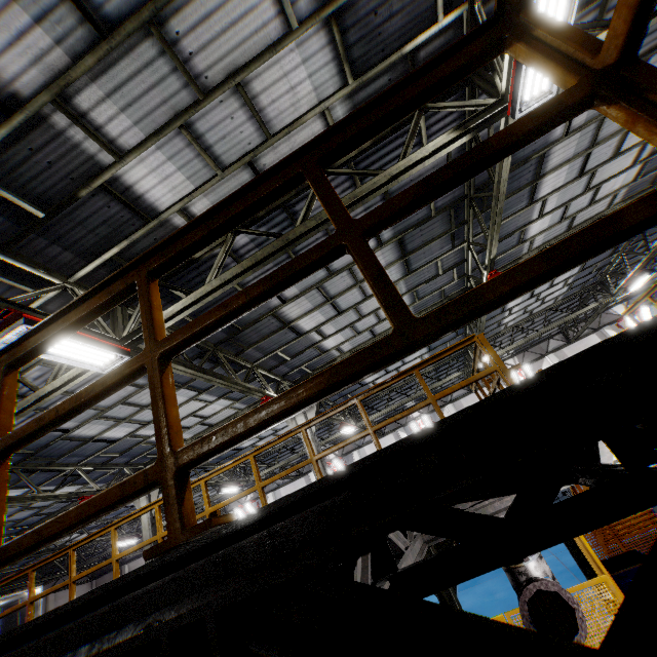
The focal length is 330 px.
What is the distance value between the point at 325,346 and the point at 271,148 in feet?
24.3

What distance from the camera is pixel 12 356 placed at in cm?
182

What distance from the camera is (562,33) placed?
1209mm

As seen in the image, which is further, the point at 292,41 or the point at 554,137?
the point at 554,137

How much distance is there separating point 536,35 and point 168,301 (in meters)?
7.20

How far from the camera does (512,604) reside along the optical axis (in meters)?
10.3

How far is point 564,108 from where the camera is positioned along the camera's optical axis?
1147 mm

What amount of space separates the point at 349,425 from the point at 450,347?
503 inches

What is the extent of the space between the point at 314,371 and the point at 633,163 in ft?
38.8

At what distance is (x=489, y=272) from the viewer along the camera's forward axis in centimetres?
906

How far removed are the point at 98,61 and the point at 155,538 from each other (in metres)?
6.73

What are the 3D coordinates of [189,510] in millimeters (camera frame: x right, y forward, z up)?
(-486, 1148, -637)

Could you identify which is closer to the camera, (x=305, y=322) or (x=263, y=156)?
(x=263, y=156)

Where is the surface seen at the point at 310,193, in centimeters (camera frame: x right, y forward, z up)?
(-31, 561, 231)

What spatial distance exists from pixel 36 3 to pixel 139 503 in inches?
614

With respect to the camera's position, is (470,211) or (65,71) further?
(470,211)

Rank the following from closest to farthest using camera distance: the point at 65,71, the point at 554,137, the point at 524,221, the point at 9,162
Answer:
the point at 65,71 < the point at 9,162 < the point at 554,137 < the point at 524,221

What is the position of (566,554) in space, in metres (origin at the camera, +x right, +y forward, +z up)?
(8.74, 12.08, -8.32)

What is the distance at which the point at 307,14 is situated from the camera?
13.3 ft

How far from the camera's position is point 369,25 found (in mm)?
4371

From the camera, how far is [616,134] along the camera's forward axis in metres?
8.05

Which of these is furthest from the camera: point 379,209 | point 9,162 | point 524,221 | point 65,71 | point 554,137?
point 524,221

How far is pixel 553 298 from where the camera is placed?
55.5ft
